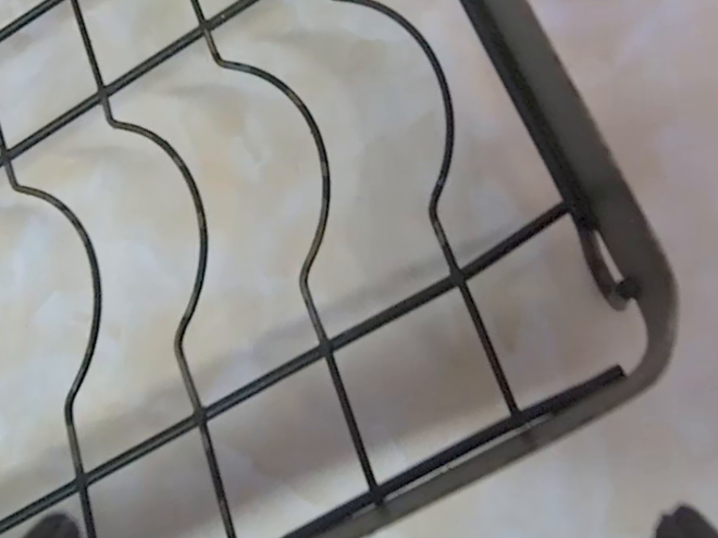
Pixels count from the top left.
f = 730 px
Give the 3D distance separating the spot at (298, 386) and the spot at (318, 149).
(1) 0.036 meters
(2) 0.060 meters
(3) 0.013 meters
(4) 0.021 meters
2

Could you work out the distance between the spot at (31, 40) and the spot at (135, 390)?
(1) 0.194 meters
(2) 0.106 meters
2

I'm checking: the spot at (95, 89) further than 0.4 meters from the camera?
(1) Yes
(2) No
2

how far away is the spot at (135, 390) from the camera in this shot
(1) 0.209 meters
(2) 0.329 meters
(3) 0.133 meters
1

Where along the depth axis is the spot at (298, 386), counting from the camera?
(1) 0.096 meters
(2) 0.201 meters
2

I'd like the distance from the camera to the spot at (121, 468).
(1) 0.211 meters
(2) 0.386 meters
1

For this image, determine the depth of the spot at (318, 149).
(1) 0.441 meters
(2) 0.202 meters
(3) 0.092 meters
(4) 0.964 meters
2

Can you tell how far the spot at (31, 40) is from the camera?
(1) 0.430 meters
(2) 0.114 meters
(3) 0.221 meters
3

